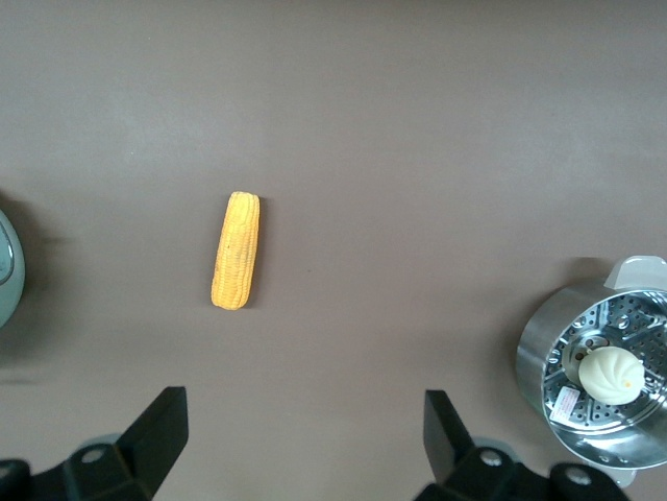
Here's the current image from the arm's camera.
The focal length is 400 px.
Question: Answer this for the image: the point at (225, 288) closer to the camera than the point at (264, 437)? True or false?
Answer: True

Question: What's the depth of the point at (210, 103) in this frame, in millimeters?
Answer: 531 mm

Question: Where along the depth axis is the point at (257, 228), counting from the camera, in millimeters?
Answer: 526 mm

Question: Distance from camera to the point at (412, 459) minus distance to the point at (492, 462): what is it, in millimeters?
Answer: 499 mm

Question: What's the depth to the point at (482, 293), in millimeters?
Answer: 565 mm

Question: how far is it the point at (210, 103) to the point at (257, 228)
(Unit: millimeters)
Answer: 177 mm

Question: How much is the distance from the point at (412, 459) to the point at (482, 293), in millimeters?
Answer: 270 mm

